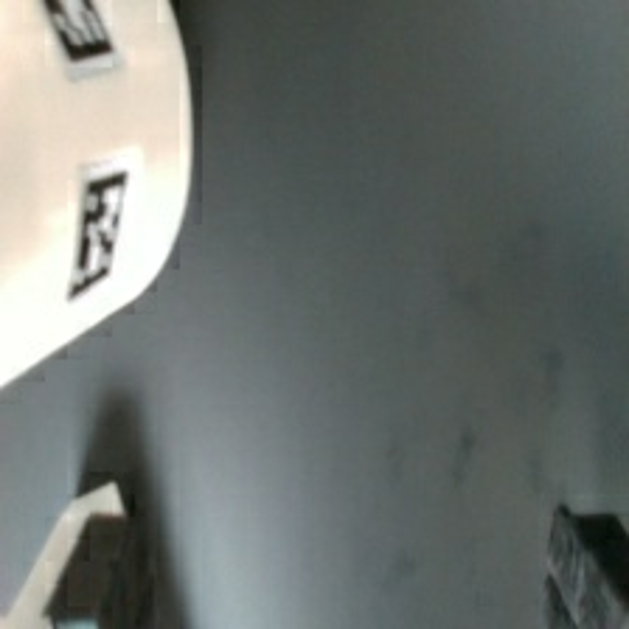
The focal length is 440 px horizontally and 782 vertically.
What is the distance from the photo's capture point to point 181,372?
7.24 inches

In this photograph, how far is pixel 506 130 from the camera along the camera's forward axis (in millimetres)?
165

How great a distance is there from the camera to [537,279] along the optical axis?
0.174 m

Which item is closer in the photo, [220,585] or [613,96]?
[613,96]

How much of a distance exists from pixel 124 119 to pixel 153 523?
0.112m

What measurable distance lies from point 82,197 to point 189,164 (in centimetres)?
6.1

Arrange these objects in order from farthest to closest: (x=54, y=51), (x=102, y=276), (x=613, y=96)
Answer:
1. (x=613, y=96)
2. (x=102, y=276)
3. (x=54, y=51)

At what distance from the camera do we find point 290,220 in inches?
6.77

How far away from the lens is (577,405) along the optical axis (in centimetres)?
18.3

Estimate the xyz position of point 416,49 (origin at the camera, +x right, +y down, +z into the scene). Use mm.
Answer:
(35, -53, 160)

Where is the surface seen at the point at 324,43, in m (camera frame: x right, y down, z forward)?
(0.002, -0.054, 0.161)

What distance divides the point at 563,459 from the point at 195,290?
158 millimetres

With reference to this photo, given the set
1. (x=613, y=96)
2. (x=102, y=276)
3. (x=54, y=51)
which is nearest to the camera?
(x=54, y=51)

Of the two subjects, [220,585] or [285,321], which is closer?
[285,321]

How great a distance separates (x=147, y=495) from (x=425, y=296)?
5.05 inches

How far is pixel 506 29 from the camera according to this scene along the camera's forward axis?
0.521 feet

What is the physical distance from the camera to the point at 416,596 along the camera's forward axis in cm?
20.1

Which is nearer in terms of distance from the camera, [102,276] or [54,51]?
[54,51]

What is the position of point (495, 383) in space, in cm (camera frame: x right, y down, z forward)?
(7.2, 1.7, 18.2)

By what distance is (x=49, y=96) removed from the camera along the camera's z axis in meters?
0.097

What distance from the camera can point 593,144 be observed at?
0.542ft

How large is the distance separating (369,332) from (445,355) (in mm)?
31

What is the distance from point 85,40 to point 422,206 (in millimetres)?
115
